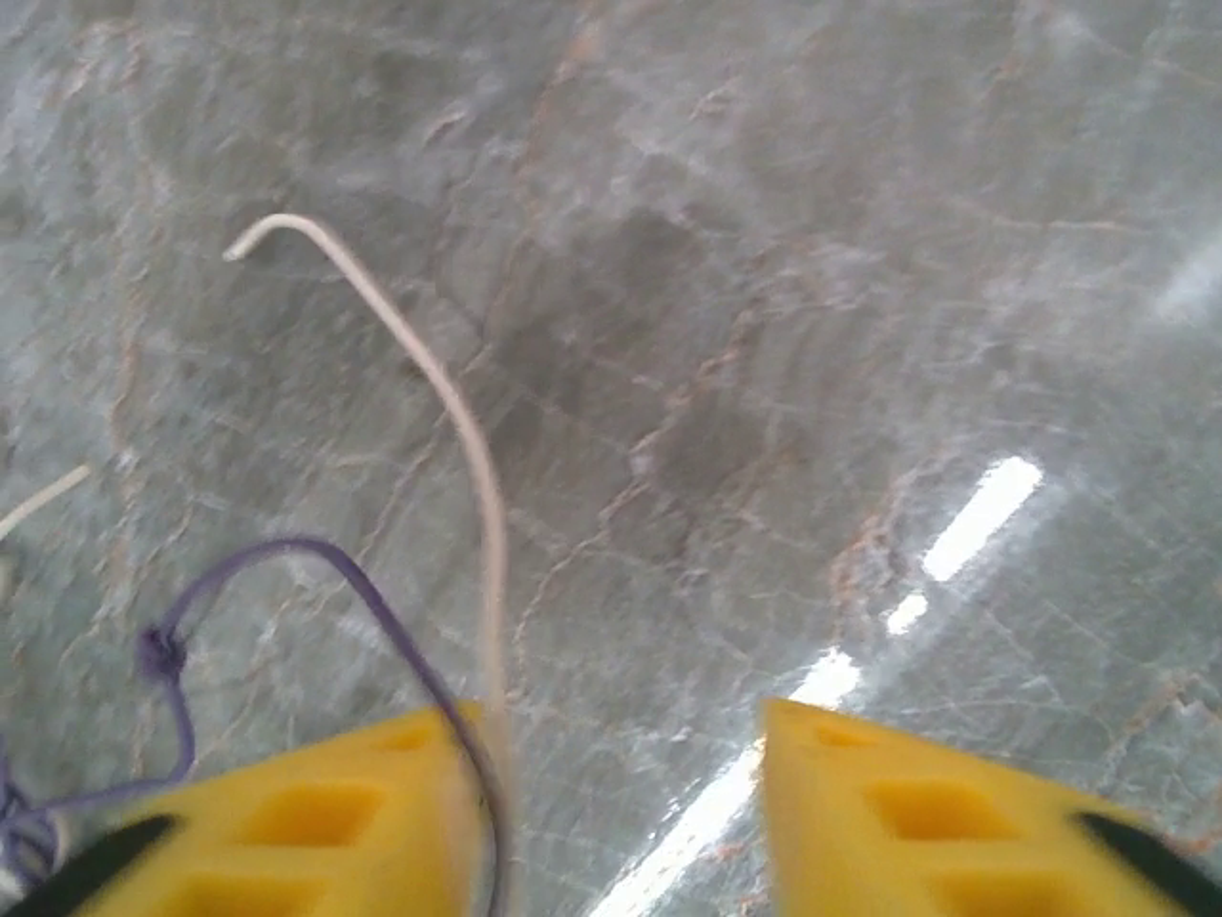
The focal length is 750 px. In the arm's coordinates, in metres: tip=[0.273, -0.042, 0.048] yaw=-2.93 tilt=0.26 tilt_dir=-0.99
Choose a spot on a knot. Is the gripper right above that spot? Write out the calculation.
Knot: at (159, 654)
Going straight down, the gripper lands at: (641, 614)
Gap right in the image ≈ -0.088 m
Gap up in the image ≈ -0.010 m
Image right, in the arm's axes = (cos(yaw), sin(yaw)) = (cos(-2.93), sin(-2.93)) = (-0.978, -0.210)
Image up, in the arm's axes = (-sin(yaw), cos(yaw)) = (0.210, -0.978)
Move = gap right × image right + gap up × image up = -0.088 × (-0.978, -0.210) + (-0.010) × (0.210, -0.978) = (0.084, 0.028) m
Target = tip + move = (0.273, -0.042) + (0.084, 0.028) = (0.357, -0.014) m
Length of the move = √(0.084² + 0.028²) = 0.089 m
Lined up (within 0.02 m)? 0.089 ≥ 0.02, so no
